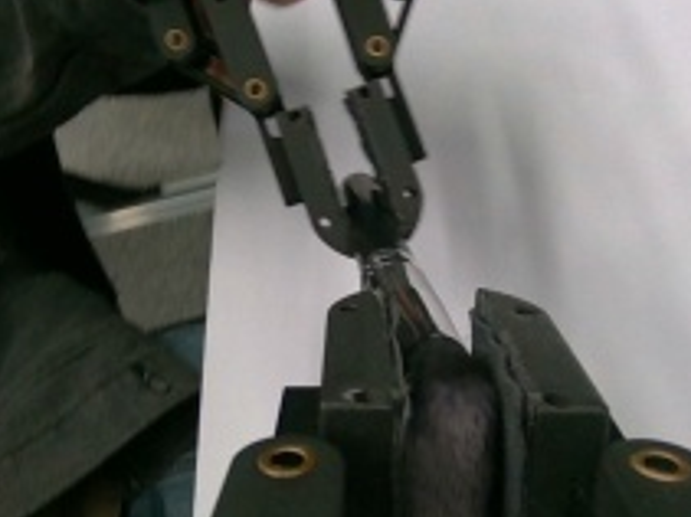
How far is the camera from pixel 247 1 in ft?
0.612

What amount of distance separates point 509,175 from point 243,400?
0.451 feet

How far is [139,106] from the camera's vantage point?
5.109 ft

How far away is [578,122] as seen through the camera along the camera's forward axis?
296 millimetres

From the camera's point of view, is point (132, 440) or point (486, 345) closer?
point (486, 345)

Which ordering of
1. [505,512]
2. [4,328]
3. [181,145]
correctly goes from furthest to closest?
[181,145], [4,328], [505,512]

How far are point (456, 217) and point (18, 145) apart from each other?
20.8 cm

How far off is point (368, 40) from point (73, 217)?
1.238 ft

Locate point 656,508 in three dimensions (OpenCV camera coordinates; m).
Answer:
(0.029, 0.023, 0.063)

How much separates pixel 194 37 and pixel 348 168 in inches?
5.42

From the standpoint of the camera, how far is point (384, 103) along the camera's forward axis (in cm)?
18.1

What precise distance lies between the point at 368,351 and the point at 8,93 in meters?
0.283

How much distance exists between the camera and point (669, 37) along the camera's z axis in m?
0.311

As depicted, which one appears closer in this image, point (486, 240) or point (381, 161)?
point (381, 161)

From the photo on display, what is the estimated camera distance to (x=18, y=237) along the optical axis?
461 mm

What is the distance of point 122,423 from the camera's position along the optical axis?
1.085ft

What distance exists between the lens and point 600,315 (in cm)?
23.7

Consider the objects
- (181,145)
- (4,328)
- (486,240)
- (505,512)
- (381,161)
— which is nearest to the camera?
(505,512)

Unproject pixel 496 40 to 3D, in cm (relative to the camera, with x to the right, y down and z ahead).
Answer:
(7.2, -10.4, 34.5)

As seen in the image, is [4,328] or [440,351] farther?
[4,328]

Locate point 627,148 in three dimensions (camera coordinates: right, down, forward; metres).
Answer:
(0.111, -0.043, 0.279)

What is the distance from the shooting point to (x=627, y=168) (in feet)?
0.896

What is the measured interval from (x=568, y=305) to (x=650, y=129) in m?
0.090
